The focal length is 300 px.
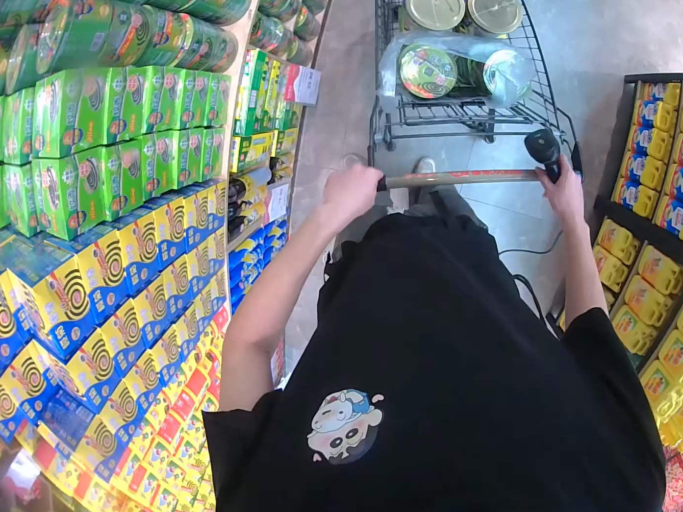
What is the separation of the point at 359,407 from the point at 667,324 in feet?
5.277

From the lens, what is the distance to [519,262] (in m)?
1.651

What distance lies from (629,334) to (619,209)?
66.3 cm

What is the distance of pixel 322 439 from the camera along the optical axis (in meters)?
0.217

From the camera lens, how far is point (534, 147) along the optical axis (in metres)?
0.471

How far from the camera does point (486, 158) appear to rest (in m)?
1.362

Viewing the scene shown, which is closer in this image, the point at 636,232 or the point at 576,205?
the point at 576,205

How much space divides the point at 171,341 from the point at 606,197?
2016 mm

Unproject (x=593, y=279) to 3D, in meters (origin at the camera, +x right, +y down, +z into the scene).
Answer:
(0.398, 0.038, 0.356)

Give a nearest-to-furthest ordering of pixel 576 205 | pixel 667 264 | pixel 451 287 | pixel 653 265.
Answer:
pixel 451 287 < pixel 576 205 < pixel 667 264 < pixel 653 265

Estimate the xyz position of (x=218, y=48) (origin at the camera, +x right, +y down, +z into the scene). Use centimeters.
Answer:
(-32.4, -50.2, 57.1)

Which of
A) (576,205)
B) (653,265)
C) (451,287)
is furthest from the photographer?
(653,265)

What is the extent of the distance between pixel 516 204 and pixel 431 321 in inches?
56.52

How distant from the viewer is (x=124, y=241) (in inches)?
18.09

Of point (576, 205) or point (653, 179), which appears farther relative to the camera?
point (653, 179)

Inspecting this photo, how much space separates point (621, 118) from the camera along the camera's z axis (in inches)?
39.32

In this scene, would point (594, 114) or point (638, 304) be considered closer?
point (638, 304)

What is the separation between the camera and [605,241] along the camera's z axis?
3.656ft

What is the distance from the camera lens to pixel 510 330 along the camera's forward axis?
0.271m

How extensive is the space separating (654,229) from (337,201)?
1.463 meters

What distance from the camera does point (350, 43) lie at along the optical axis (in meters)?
1.207

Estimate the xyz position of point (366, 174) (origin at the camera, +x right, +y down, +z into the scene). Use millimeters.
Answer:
(39, -134, 484)

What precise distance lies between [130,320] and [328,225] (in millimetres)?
465
